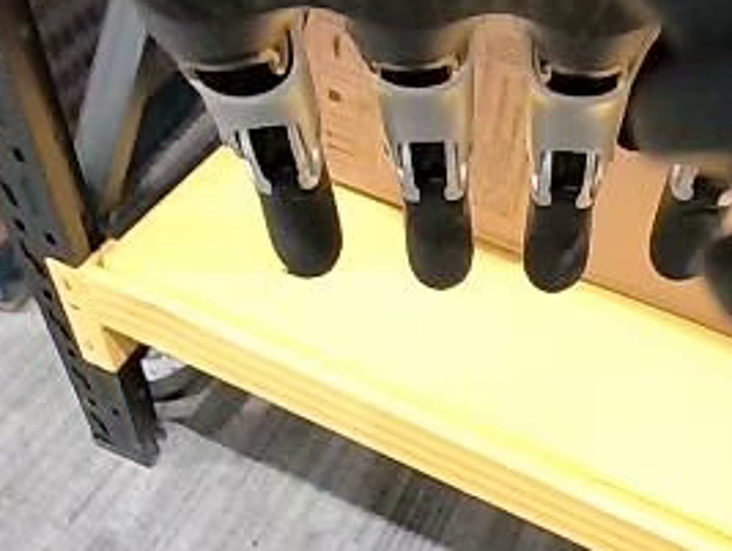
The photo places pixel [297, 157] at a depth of 14.2 centimetres.
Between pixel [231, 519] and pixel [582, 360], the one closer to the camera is pixel [582, 360].
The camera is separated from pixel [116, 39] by 52.8 centimetres.
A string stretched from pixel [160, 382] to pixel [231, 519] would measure 12.4 centimetres.
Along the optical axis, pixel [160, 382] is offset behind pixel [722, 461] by 28.0 centimetres.
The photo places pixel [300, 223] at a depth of 16.2 centimetres.
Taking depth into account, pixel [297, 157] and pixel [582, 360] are 35.6 centimetres apart.
